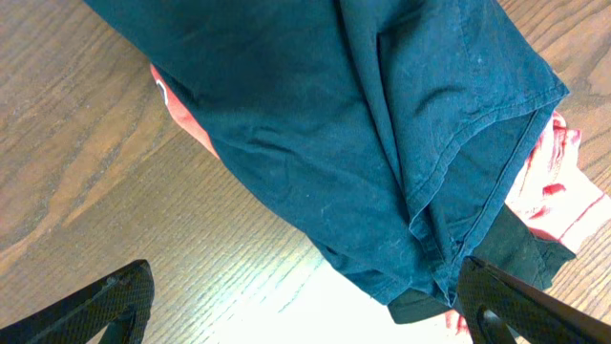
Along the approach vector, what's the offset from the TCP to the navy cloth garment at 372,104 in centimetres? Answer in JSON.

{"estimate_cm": 14.2}

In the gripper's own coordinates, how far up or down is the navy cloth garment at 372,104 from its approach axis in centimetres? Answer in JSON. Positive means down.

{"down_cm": -2.4}

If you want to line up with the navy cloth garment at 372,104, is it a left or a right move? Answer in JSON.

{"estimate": "right"}

